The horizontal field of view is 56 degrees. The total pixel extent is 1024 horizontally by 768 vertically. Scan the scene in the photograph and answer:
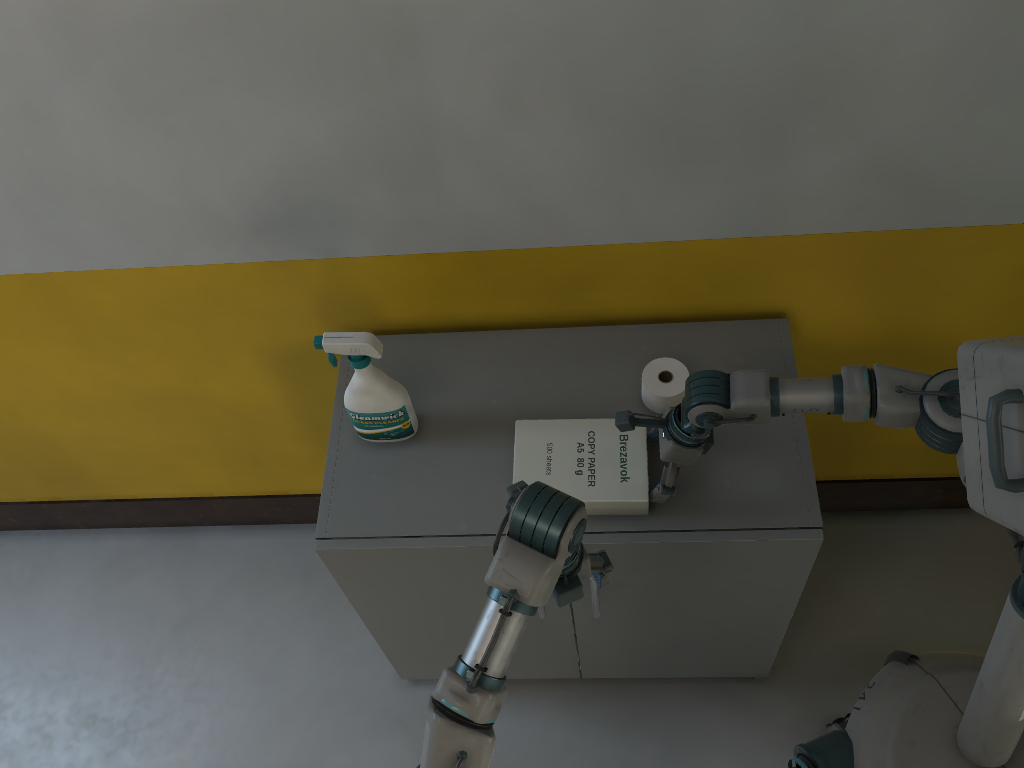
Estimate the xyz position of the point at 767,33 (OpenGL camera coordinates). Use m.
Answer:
(0.324, 0.445, -1.232)

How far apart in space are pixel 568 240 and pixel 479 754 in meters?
0.85

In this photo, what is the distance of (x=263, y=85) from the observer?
1.32 metres

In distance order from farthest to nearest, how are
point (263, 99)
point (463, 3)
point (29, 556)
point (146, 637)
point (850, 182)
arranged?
point (29, 556), point (146, 637), point (850, 182), point (263, 99), point (463, 3)

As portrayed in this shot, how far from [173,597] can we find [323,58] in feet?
5.22

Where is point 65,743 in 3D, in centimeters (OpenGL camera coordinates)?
(-102.7, -82.7, -223.3)

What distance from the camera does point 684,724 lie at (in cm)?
212.0

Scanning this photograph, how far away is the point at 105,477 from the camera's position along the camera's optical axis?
90.76 inches

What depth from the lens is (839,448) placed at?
211.4 cm

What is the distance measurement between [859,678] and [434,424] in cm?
116.8

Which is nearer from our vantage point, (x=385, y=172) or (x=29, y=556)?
(x=385, y=172)

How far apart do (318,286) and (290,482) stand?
76.9cm

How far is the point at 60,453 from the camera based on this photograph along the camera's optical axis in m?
2.21

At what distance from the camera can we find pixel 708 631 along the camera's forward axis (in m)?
1.84

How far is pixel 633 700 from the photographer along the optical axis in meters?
2.16

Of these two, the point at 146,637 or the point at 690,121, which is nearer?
the point at 690,121

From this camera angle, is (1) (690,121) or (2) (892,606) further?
(2) (892,606)

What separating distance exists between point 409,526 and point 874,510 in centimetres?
130.6

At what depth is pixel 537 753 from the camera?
83.36 inches

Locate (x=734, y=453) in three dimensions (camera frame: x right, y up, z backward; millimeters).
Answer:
(361, -113, -1573)

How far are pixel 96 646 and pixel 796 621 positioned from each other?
1666mm

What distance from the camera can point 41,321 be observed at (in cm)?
178.4

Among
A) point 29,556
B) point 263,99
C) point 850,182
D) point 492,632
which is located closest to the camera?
point 492,632
